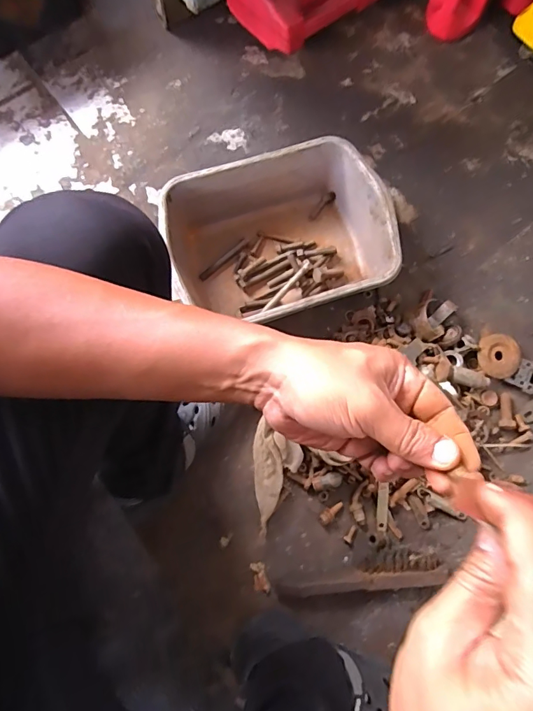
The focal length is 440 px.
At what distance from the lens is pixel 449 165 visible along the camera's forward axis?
2.534 feet

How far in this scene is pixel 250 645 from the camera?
585 mm

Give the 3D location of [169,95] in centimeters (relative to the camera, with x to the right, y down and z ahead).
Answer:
(-17.7, -49.3, 82.3)

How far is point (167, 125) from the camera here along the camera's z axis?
0.819m

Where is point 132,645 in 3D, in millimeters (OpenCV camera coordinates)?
(-143, 315, 509)

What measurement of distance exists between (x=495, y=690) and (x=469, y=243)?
0.725 metres

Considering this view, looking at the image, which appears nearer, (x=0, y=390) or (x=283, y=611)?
(x=0, y=390)

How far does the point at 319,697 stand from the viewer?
1.501 ft

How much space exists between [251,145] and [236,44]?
0.220 m

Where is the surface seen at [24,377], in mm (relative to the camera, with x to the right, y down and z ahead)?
(-143, 12, 276)

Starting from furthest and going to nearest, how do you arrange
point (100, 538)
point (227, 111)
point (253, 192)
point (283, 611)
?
point (227, 111), point (253, 192), point (283, 611), point (100, 538)

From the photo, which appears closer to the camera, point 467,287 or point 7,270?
point 7,270

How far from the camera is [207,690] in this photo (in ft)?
1.815

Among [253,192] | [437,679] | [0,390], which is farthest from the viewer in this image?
[253,192]

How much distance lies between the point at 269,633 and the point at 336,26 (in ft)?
3.419

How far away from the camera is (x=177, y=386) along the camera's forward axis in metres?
0.279

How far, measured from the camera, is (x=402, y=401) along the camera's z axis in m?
0.270

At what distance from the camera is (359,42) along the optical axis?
830 mm

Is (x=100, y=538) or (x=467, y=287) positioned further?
(x=467, y=287)

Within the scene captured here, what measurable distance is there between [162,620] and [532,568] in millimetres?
484

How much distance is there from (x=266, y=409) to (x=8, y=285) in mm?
165

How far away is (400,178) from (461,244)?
0.167 metres

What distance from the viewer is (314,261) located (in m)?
0.743
